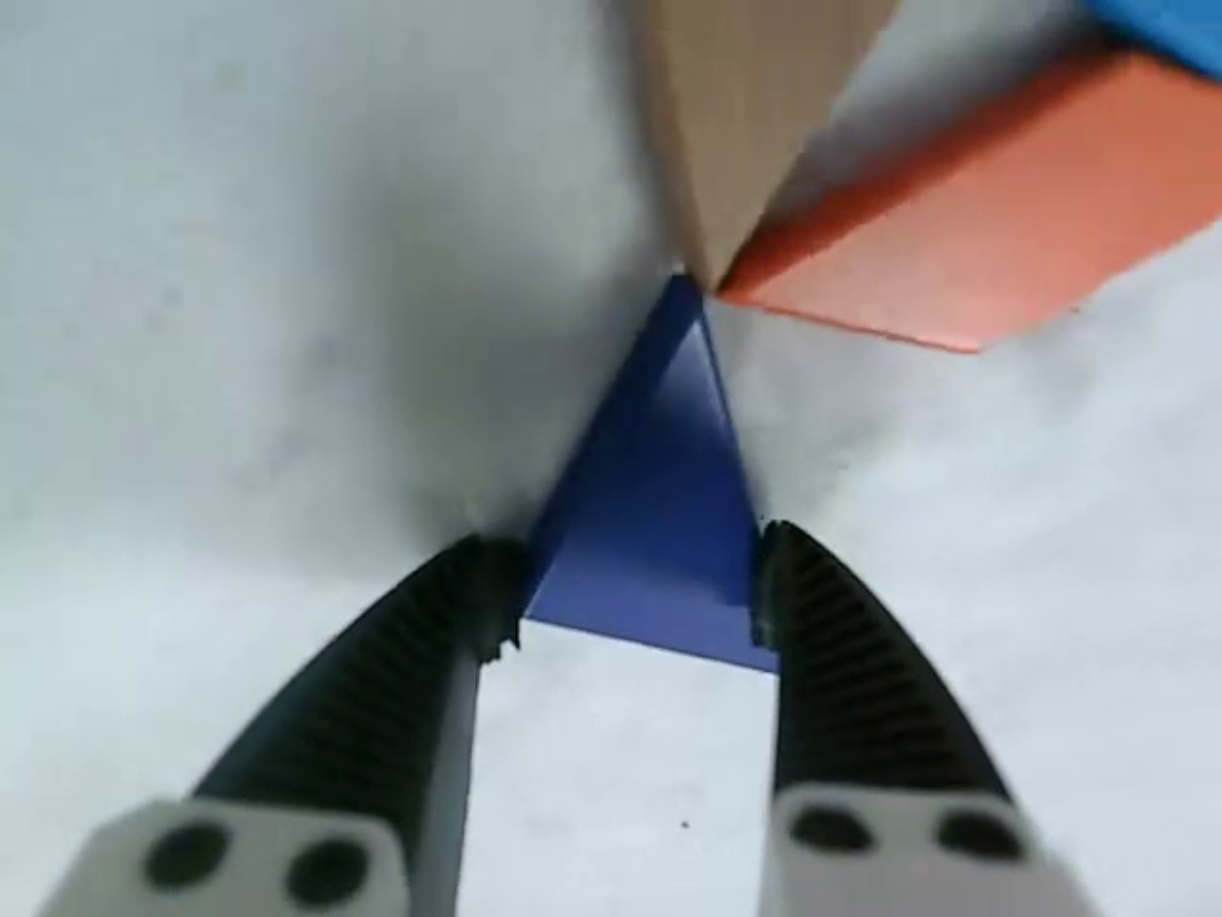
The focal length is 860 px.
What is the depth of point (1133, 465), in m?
0.144
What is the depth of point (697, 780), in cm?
15.6
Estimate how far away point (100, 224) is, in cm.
9.4
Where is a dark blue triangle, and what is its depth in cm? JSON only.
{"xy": [650, 501], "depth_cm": 11.8}
